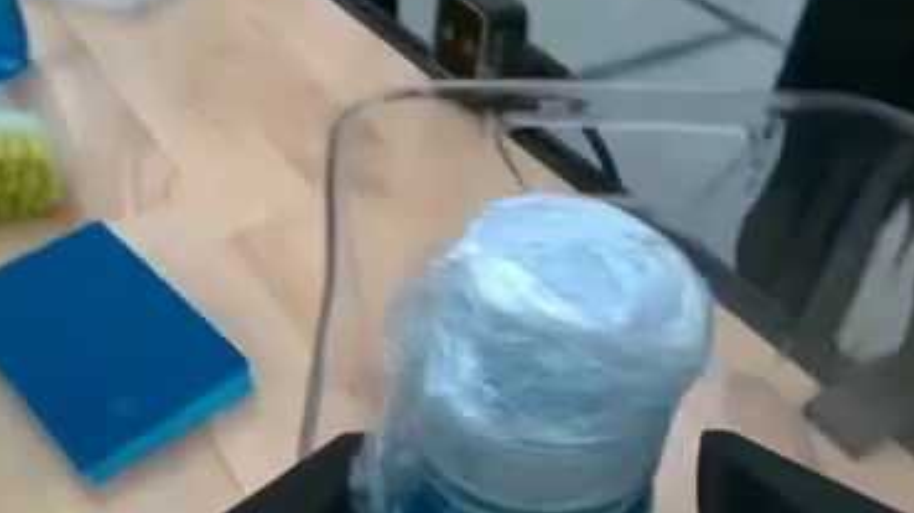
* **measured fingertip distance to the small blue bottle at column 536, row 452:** 2.2 cm
